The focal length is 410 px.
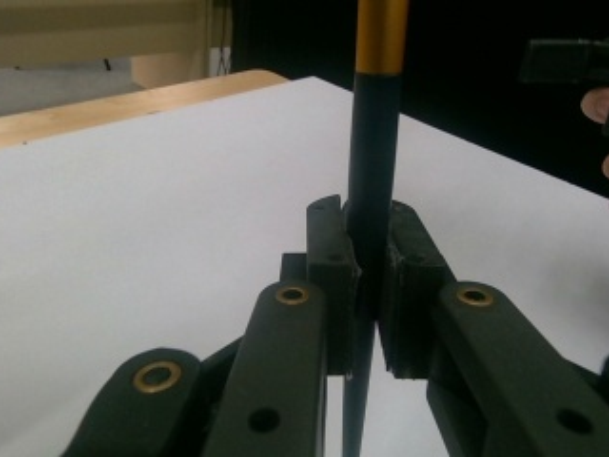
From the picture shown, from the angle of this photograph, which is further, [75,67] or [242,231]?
[75,67]

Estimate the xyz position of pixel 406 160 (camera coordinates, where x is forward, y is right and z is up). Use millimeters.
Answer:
(441, 109, 73)

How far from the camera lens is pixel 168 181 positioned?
340 mm

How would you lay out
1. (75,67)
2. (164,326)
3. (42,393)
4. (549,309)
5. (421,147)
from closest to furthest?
(42,393) < (164,326) < (549,309) < (421,147) < (75,67)

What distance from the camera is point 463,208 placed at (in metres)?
0.38

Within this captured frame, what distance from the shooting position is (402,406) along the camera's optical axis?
0.697 ft

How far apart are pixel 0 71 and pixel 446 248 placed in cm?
253.3

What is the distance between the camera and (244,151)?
401 mm

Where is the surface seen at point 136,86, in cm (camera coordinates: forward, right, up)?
(222.4, -89.9, 75.8)

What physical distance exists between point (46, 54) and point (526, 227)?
161.8cm

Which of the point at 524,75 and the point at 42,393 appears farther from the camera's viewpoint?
the point at 524,75

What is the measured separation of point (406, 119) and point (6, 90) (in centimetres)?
213.0

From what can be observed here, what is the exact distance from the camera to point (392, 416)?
20.8cm

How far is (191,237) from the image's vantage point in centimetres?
29.1

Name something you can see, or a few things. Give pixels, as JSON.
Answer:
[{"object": "shaft", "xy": [372, 172]}]

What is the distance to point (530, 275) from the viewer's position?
12.51 inches

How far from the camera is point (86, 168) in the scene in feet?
1.10

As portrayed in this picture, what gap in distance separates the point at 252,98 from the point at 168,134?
0.14 m
